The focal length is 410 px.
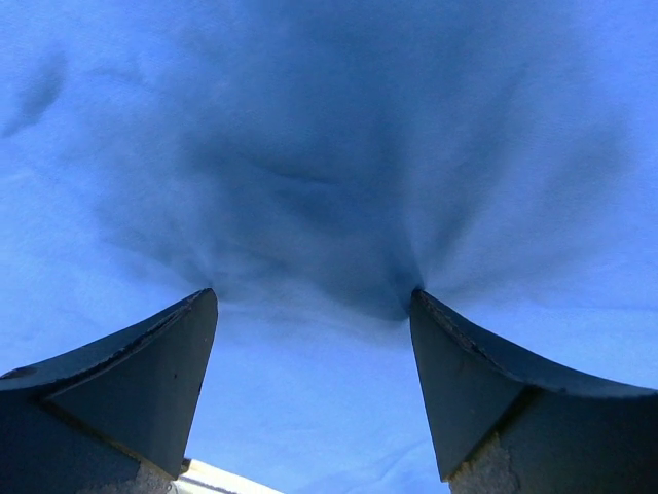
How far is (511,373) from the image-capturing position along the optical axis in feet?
0.240

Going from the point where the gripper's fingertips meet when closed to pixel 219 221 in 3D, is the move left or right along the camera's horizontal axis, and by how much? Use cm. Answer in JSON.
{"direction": "left", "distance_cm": 2.8}

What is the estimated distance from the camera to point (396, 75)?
0.294ft

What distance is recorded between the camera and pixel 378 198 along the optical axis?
11.4 cm

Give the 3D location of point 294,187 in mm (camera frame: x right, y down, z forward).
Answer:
(-9, -18, 114)

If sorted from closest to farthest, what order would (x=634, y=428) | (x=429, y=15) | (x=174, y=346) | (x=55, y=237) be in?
(x=634, y=428) → (x=429, y=15) → (x=174, y=346) → (x=55, y=237)

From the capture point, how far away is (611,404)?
4.4cm

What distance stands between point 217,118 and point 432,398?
0.097 metres

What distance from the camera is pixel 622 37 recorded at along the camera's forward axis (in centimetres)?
8.0

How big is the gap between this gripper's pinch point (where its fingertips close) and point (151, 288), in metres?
0.062

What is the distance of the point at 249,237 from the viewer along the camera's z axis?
12.9 centimetres

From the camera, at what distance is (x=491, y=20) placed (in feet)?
0.263

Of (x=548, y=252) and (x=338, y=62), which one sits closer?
(x=338, y=62)

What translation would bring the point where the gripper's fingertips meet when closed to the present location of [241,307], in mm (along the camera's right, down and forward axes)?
(-28, 4, 6)

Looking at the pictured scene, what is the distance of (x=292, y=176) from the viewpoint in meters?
0.111

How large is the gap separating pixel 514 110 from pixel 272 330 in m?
0.117

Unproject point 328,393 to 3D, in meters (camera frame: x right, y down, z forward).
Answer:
(0.001, 0.070, 0.199)

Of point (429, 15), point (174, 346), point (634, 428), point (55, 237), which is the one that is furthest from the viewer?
point (55, 237)

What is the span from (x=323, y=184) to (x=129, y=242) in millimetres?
72

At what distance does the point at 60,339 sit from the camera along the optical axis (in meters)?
0.186

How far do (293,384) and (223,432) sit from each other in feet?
0.288

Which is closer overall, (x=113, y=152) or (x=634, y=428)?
(x=634, y=428)

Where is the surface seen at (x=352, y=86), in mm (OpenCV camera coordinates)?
(6, -38, 92)

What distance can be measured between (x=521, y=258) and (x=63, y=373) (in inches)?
4.82

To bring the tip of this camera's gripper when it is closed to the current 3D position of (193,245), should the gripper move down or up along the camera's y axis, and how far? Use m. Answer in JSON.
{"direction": "up", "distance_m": 0.019}

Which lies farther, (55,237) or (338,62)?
(55,237)

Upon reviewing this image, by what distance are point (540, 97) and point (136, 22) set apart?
0.297 feet
